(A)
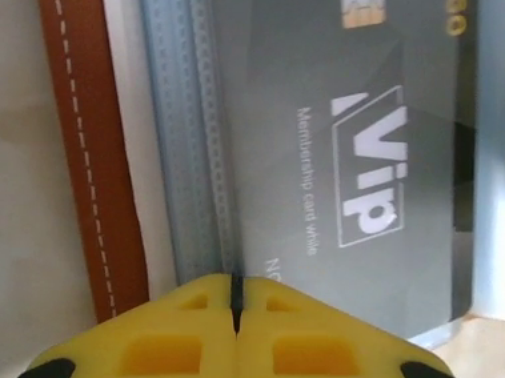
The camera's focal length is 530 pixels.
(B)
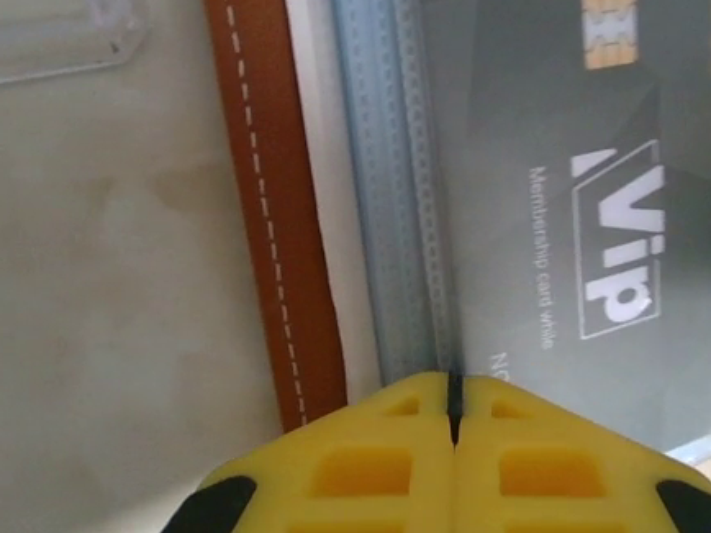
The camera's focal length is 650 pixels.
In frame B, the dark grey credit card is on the right.
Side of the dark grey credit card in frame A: right.
